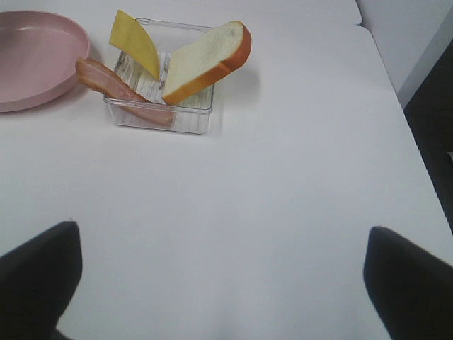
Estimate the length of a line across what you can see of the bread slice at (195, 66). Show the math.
Physical span: about 13.1 cm
Edges: (165, 85), (250, 33)
Span in the image = sqrt((250 - 165)^2 + (85 - 33)^2) = 100 px
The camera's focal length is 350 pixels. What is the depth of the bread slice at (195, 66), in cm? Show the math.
Distance from the camera = focal length * physical span / span in the image = 350 * 13.1 / 100 = 45.9 cm
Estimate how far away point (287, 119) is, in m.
0.49
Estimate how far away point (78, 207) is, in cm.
38.0
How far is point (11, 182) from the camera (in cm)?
39.3
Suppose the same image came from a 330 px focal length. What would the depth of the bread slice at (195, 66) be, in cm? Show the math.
Distance from the camera = focal length * physical span / span in the image = 330 * 13.1 / 100 = 43.2 cm
